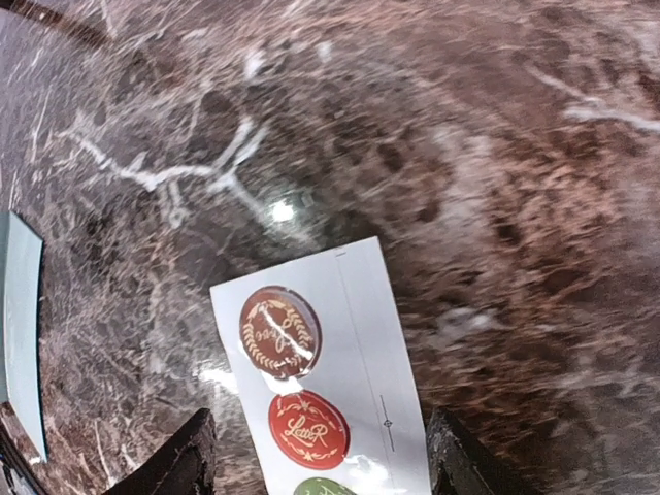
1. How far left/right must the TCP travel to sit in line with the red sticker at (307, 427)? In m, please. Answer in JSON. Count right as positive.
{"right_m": -0.005}
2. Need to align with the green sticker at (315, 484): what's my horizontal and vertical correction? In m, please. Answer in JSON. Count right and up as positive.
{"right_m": -0.002, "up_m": -0.037}
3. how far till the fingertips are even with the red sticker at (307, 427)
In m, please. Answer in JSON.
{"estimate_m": 0.012}
